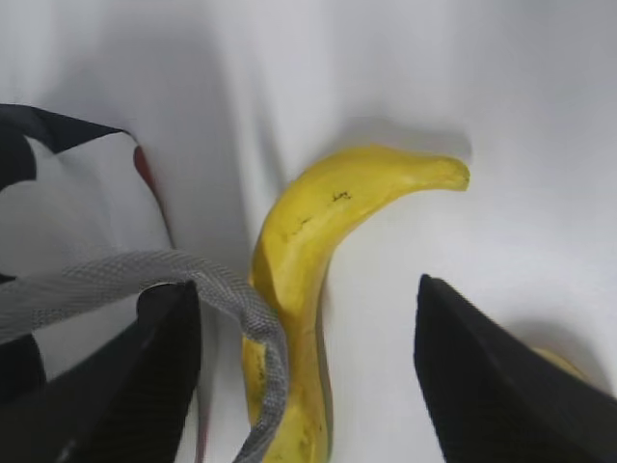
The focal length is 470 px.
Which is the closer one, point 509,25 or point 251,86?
point 509,25

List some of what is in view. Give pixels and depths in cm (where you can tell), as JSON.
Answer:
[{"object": "grey handle", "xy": [184, 275]}, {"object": "banana", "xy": [323, 227], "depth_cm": 21.2}]

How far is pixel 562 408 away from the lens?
0.067m

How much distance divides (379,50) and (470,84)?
0.151ft

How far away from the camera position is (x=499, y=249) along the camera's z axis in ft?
0.690

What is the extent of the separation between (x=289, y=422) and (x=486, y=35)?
19.8cm

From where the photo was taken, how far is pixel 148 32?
0.954ft

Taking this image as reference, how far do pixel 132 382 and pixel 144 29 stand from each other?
0.874ft

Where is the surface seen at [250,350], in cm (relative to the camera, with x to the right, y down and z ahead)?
(-2.9, 6.6, 23.0)

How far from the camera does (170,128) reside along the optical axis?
0.291m

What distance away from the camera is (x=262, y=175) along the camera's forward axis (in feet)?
0.866

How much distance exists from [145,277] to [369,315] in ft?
0.389

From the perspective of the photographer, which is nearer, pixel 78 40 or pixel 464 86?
pixel 464 86

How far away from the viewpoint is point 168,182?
0.297 m

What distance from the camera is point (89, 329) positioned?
222mm

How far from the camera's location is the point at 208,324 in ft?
0.980

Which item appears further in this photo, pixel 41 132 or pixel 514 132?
pixel 41 132

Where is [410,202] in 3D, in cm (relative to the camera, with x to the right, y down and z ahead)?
(4.8, -0.6, 22.7)
